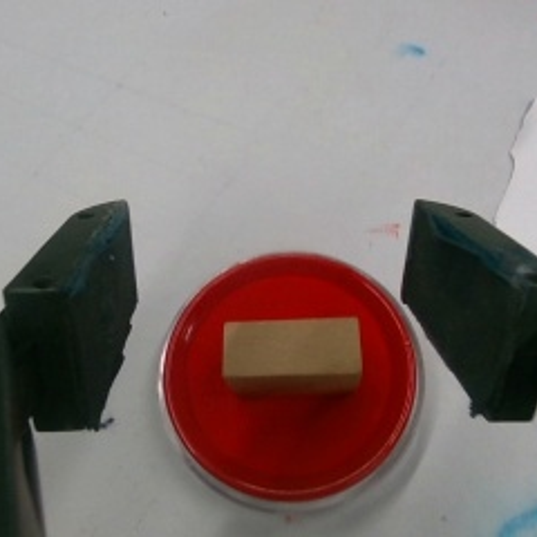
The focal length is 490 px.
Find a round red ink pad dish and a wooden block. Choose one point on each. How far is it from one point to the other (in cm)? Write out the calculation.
Round red ink pad dish: pixel (287, 450), depth ≈ 13.6 cm
Wooden block: pixel (296, 354), depth ≈ 12.4 cm
Offset in the image plane ≈ 2.9 cm
Depth offset = 13.6 - 12.4 = 1.2 cm
Total distance = sqrt(offset in the image plane^2 + depth offset^2) = sqrt(2.9^2 + 1.2^2) = 3.1 cm
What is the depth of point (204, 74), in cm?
23.0
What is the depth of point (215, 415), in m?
0.143
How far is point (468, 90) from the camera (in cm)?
20.3
